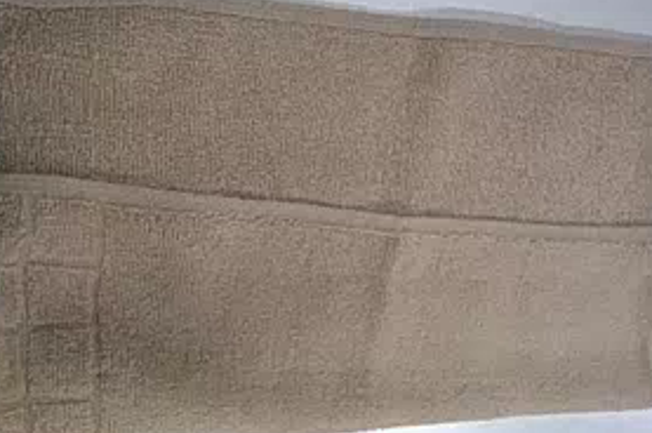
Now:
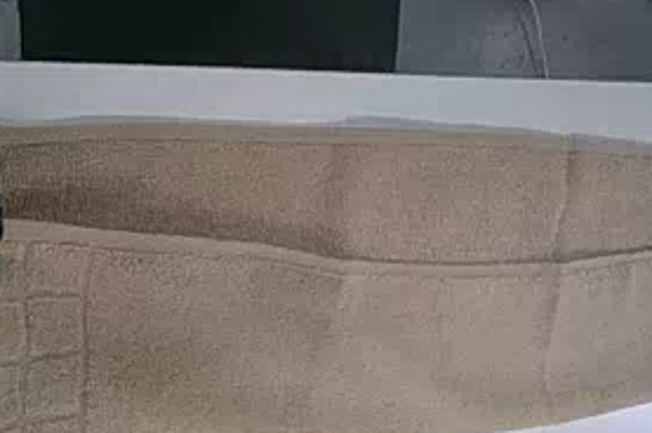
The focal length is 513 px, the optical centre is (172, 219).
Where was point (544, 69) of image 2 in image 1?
hidden
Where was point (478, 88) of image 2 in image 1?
out of view
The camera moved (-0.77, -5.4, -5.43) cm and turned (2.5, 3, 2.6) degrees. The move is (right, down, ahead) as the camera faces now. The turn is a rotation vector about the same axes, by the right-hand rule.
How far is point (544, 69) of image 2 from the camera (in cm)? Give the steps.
Same point in image 1: hidden, so can't triangulate
Depth ≈ 134.6 cm
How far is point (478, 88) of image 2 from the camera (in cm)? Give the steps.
Same point in image 1: out of view, so can't triangulate
Depth ≈ 32.5 cm
